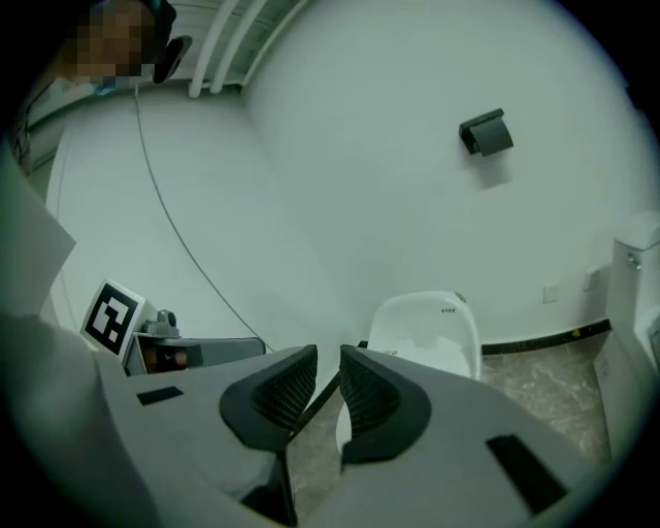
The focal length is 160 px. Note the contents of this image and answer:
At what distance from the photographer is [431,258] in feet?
2.21

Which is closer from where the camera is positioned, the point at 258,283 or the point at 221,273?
the point at 221,273

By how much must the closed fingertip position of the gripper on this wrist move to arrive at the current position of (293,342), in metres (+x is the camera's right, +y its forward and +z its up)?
(-0.214, 0.759, -0.423)

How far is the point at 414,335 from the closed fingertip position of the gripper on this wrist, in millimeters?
578

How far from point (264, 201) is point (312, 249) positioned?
47.7 centimetres

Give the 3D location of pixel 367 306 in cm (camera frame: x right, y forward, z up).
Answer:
(26.6, 105.9, -30.2)

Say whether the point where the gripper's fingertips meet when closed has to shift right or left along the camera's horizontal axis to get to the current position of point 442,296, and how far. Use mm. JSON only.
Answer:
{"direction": "right", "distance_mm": 381}

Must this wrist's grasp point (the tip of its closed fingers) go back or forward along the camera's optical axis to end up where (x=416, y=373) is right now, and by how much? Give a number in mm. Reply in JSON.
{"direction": "back", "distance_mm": 48}

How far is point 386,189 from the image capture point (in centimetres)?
68.1

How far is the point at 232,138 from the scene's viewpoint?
2.832 ft

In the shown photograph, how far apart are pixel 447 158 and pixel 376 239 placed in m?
0.51

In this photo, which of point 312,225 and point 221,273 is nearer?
point 221,273

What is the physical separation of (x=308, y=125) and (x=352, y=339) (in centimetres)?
156.2

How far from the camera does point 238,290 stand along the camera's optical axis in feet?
2.43

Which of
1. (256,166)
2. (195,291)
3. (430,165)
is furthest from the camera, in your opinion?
(256,166)

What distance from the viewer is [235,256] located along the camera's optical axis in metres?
0.77

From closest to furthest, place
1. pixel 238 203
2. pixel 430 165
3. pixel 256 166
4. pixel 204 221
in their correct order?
pixel 430 165 → pixel 204 221 → pixel 238 203 → pixel 256 166

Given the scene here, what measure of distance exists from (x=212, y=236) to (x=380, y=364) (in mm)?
926

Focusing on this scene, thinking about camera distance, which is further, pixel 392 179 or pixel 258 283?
pixel 258 283

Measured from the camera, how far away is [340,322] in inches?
45.18

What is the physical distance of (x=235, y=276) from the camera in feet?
2.44

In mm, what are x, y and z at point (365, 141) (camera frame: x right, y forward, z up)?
(173, 631, 597)

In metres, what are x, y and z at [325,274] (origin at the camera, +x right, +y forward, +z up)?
(-0.035, 1.159, -0.080)

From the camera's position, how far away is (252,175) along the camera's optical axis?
0.93 metres

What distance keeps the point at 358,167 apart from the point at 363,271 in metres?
0.60

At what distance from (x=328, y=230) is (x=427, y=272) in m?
0.65

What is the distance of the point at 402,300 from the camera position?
54.4 centimetres
